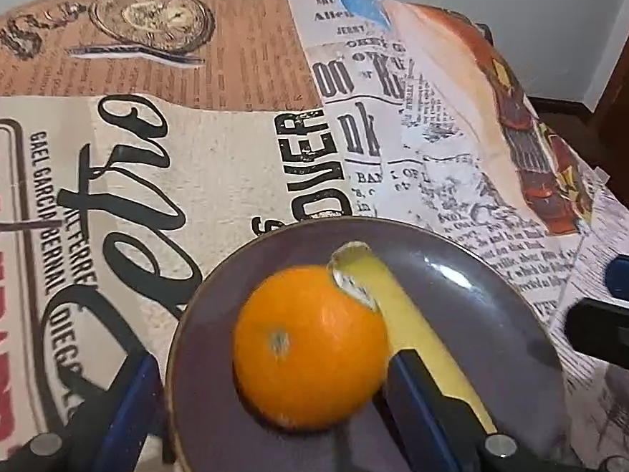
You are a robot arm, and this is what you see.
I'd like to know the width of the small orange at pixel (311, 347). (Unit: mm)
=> 62 millimeters
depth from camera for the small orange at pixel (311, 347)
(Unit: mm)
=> 160 millimeters
